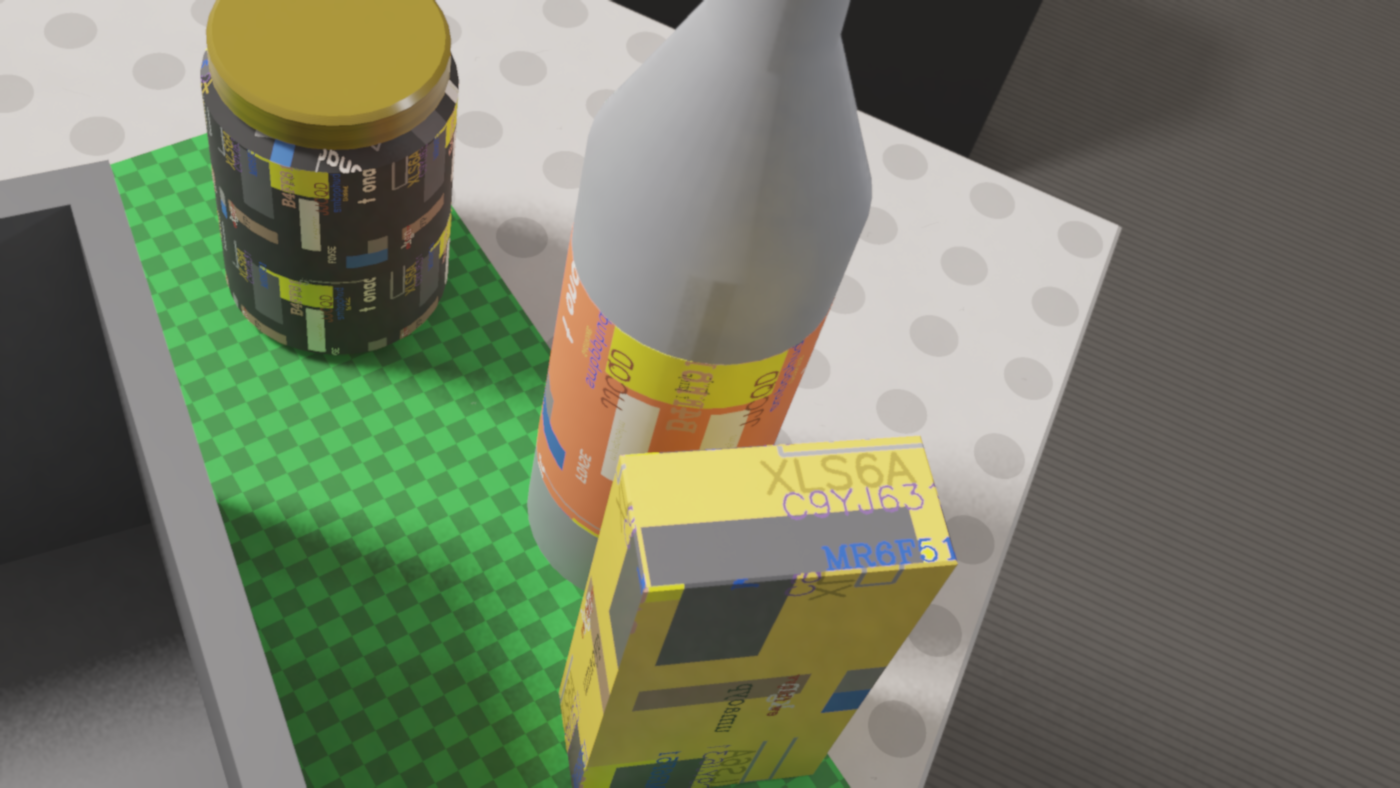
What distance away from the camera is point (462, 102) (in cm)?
64.8

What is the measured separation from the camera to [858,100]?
1803 mm

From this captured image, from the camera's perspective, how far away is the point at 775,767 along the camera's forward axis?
50.0 centimetres

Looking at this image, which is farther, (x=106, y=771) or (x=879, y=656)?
(x=106, y=771)

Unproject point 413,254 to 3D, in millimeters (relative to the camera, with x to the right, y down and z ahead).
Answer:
(-99, -48, 535)

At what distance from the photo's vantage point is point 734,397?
0.43m

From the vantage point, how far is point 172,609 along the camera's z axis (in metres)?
0.50

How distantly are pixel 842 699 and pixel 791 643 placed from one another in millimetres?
54

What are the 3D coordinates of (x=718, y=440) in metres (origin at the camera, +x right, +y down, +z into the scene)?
(0.005, 0.013, 0.449)

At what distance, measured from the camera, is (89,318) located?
420mm

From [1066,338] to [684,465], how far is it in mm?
296

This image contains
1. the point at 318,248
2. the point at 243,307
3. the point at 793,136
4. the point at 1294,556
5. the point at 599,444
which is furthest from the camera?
the point at 1294,556

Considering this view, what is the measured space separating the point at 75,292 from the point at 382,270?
0.14 metres

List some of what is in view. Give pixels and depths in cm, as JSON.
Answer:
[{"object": "box", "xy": [746, 608], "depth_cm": 38.6}]

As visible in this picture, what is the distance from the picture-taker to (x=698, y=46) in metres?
0.36

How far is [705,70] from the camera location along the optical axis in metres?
0.36

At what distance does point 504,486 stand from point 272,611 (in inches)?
3.58

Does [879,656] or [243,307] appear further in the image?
[243,307]
